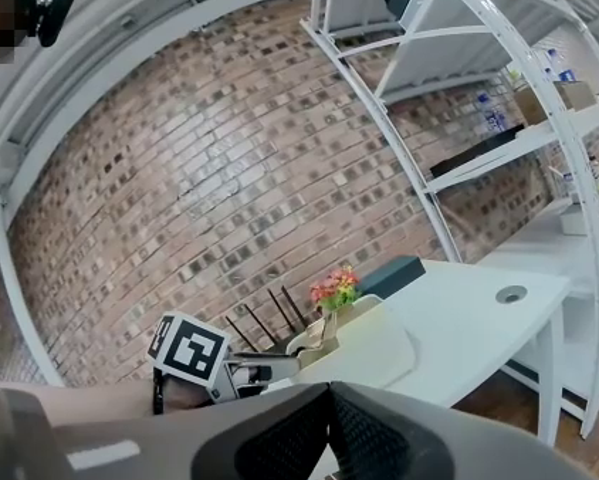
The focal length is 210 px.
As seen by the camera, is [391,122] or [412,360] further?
[391,122]

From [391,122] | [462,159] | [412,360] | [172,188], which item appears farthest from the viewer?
[172,188]

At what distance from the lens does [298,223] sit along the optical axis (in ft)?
2.693

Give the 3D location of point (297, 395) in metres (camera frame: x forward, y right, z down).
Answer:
(0.081, -0.003, 0.069)

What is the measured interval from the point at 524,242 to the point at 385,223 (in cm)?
61.2

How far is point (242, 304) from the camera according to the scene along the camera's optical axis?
2.674 ft

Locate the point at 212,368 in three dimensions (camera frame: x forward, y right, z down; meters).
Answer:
(0.195, -0.096, 0.129)

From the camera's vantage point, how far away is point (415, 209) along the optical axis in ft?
2.637

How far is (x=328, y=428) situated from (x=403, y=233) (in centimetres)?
83.4

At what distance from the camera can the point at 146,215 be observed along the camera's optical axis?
0.846 metres

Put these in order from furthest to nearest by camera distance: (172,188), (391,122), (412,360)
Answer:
(172,188) > (391,122) > (412,360)

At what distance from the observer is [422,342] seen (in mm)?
342

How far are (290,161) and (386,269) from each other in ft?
1.785

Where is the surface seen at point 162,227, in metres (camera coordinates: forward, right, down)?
(0.841, -0.560, -0.064)

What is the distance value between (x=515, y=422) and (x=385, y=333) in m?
0.883

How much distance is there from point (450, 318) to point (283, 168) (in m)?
0.744

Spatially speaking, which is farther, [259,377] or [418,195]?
[418,195]

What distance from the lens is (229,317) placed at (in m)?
0.814

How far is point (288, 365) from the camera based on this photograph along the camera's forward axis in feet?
0.880

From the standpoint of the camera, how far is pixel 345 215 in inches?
32.11

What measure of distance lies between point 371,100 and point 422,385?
0.951 meters

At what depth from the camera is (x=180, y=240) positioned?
0.835m

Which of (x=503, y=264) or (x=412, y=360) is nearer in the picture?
(x=412, y=360)
